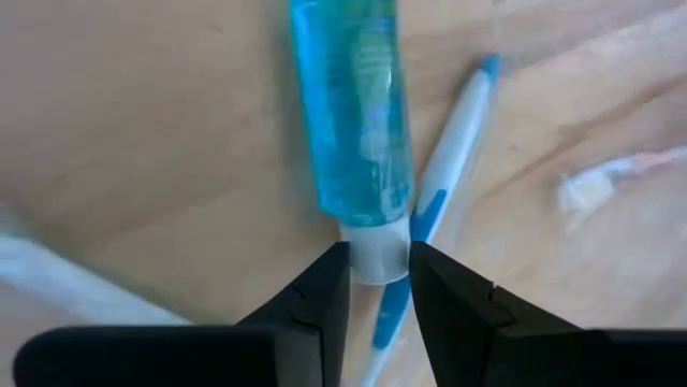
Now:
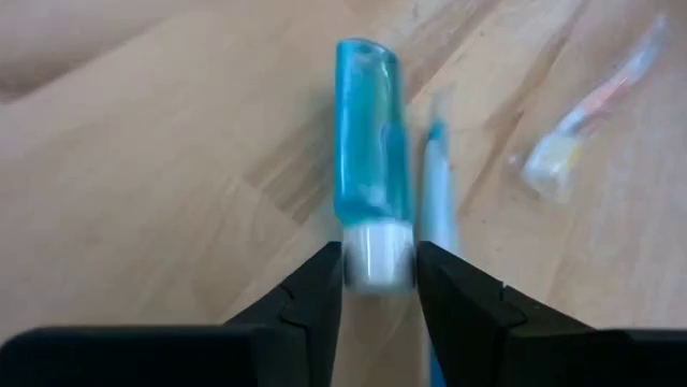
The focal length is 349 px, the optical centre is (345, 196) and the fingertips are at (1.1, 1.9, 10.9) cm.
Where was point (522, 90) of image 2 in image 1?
[604, 116]
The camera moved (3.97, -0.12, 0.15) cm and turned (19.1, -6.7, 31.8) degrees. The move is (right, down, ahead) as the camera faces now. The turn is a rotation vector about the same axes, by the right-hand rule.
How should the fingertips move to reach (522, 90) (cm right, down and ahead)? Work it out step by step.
Same point in image 1: (604, 116)
Lens distortion: small
Corrected for the turn = (604, 116) rotated by (-19.1, 6.7, -31.8) degrees = (592, 91)
Shift in x = 592 - 522 = 70 px
Pixels from centre = 592 - 345 = 247 px
Depth = (focal length × move right - pixels from centre × move ahead) / shift = (349 × 3.97 - 247 × 0.15) / 70 = (1385.53 - 37.05) / 70 = 1348.48 / 70 = 19.3 cm
Right of the camera = (x - centre x) × depth / focal length = (522 - 345) × 19.3 / 349 = 9.8 cm
Down from the camera = (y - centre y) × depth / focal length = (90 - 196) × 19.3 / 349 = -5.9 cm
Offset = (right, down, depth) - fingertips = (9.8, -5.9, 19.3) - (1.1, 1.9, 10.9) = (8.7, -7.8, 8.4) cm
Between the fingers? no
